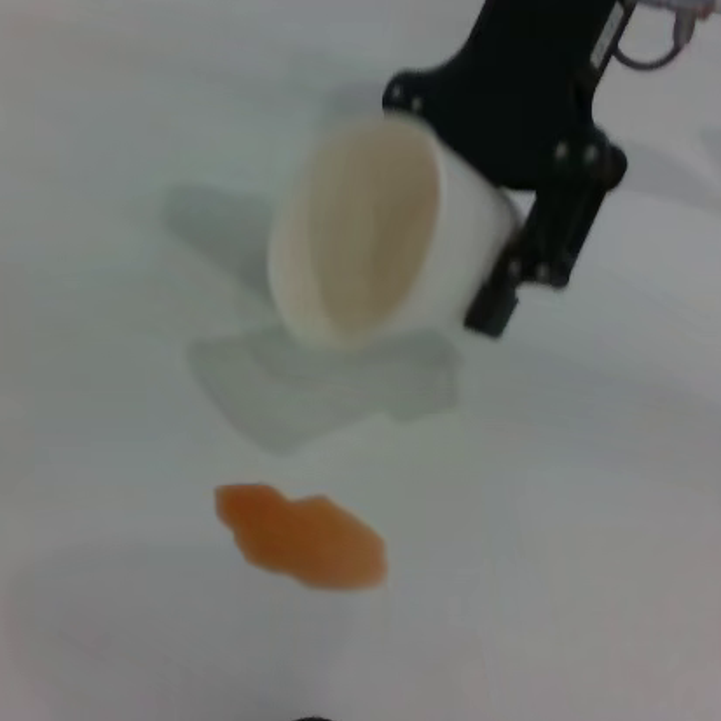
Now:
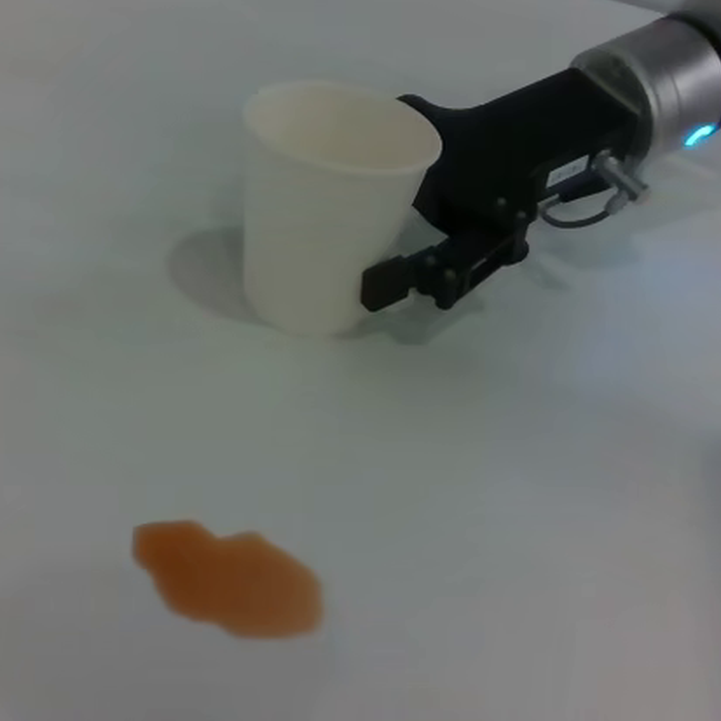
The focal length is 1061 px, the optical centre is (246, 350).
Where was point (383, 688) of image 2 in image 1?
[441, 637]
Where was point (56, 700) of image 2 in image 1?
[152, 636]
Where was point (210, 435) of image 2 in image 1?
[281, 407]
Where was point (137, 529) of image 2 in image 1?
[217, 490]
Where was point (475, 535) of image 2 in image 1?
[526, 503]
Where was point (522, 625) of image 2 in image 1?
[569, 586]
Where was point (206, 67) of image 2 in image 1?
[270, 58]
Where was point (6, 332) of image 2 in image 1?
[93, 308]
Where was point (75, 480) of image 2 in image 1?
[161, 444]
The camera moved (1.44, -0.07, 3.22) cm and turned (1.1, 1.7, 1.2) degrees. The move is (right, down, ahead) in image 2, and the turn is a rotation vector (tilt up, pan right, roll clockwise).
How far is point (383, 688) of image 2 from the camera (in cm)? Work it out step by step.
In image 1: (441, 637)
Lens distortion: small
With the camera's turn undone = (441, 637) rotated by (-1.1, -1.7, -1.2) degrees = (416, 654)
Parallax in y = 654 − 688 = -34 px
Pixels from centre = 654 − 350 = 304 px
Depth = (focal length × move down − pixels from centre × move ahead) ÷ parallax = (1061 × (-0.07) − 304 × 3.22) ÷ (-34) = (-74.27 − 978.88) ÷ (-34) = -1053.15 ÷ (-34) = 31.0 cm
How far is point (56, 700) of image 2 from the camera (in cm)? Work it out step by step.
In image 1: (152, 636)
Lens distortion: small
With the camera's turn undone = (152, 636) rotated by (-1.1, -1.7, -1.2) degrees = (126, 661)
Parallax in x = 126 − 56 = 70 px
Pixels from centre = 126 − 246 = -120 px
Depth = (focal length × move right − pixels from centre × move ahead) ÷ parallax = (1061 × 1.44 − (-120) × 3.22) ÷ 70 = (1527.84 − (-386.4)) ÷ 70 = 1914.24 ÷ 70 = 27.3 cm
